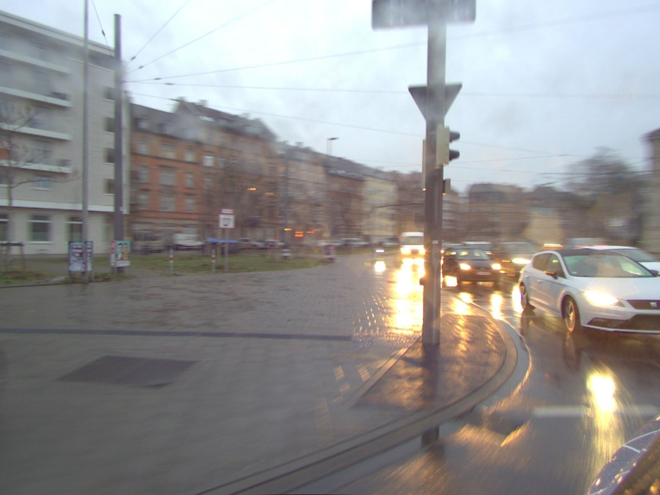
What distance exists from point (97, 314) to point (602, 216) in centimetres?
8433

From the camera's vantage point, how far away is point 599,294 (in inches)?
281

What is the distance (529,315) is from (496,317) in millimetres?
1117

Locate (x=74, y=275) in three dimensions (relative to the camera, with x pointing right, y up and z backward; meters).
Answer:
(-9.19, -0.96, -14.25)

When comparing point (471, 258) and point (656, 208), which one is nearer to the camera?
point (471, 258)

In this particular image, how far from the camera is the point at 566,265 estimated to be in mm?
8251

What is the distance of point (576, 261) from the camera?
27.0 ft

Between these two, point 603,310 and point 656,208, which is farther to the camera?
point 656,208

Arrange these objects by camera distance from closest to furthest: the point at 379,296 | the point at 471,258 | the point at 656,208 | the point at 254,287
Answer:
the point at 379,296 → the point at 254,287 → the point at 471,258 → the point at 656,208

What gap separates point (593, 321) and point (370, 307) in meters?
4.06

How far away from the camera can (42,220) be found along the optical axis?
110 ft

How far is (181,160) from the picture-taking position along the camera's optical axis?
58.6 metres

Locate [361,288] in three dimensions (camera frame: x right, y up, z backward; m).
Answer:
(0.92, -1.20, -12.36)

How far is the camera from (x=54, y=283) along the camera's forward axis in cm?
1154

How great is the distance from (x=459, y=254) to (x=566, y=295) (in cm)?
1010

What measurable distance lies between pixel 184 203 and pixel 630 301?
58976 mm

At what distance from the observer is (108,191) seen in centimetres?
4012

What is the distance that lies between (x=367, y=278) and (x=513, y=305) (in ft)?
20.9

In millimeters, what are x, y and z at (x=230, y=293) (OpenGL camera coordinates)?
(-2613, -1164, -10547)

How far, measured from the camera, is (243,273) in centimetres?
1611

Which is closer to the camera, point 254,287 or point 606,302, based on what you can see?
point 606,302

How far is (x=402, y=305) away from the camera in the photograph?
969 cm

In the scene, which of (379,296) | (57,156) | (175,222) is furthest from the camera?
(175,222)
